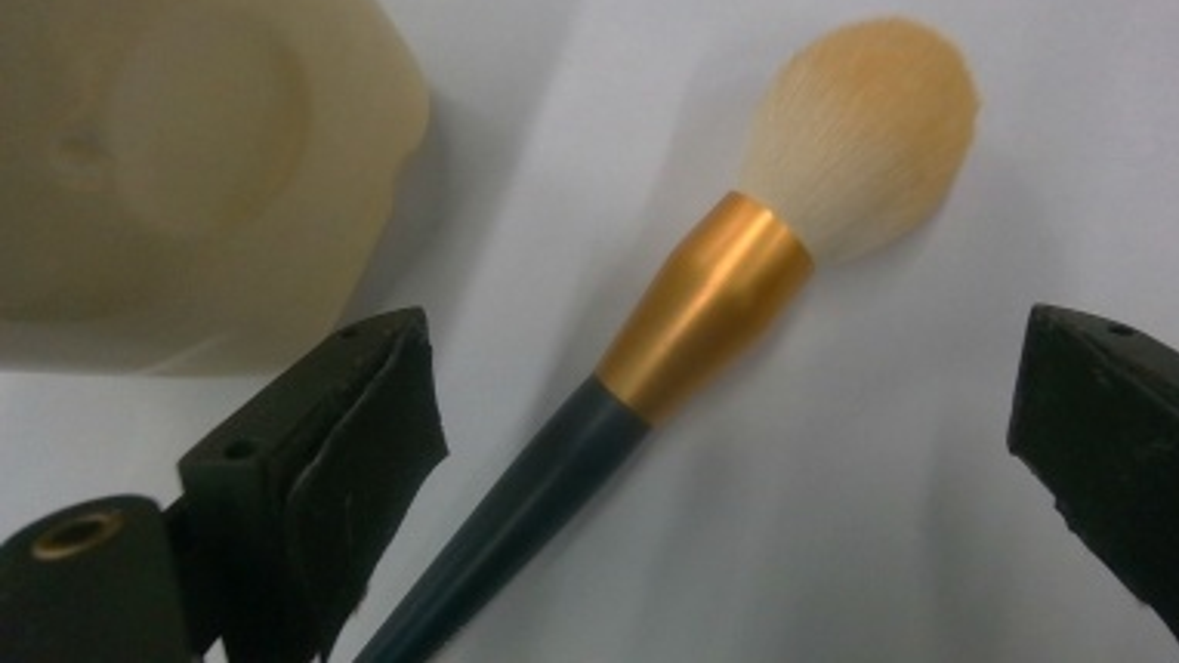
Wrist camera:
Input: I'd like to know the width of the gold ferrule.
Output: 2.3 cm
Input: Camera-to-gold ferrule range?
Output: 12.7 cm
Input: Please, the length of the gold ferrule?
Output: 4.5 cm
